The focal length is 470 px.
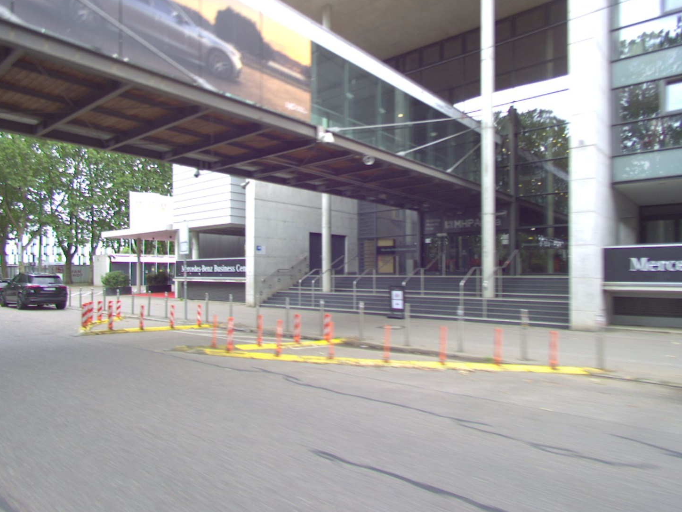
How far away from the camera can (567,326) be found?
13940 millimetres

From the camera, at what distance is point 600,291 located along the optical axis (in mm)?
13532

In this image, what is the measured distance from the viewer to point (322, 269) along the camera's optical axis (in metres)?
26.3

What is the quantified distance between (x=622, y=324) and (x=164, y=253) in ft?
185

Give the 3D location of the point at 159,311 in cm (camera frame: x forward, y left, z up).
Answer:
(2212, 869, -256)

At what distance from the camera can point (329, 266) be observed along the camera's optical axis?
2159 centimetres

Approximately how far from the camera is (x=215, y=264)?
25.9 m

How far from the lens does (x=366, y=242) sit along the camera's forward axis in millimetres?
28532

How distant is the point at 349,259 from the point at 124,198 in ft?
115

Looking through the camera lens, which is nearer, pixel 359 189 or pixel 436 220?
pixel 359 189

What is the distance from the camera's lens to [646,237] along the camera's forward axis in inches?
772

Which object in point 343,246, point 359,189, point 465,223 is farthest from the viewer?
point 343,246

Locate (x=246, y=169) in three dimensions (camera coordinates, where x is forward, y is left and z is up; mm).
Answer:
(16159, 3279, 2891)

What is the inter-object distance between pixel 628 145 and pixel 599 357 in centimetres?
809

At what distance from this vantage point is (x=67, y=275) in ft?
199

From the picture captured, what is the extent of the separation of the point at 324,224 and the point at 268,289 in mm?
4315

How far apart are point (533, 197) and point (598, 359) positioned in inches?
555

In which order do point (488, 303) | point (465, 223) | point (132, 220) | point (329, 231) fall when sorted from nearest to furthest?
point (488, 303), point (329, 231), point (465, 223), point (132, 220)

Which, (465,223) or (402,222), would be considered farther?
(402,222)

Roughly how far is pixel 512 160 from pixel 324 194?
909 centimetres

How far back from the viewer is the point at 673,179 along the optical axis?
46.8 ft

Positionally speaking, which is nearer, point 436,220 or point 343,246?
point 436,220

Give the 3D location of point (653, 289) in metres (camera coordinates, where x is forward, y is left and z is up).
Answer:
(13.23, -8.55, -0.90)
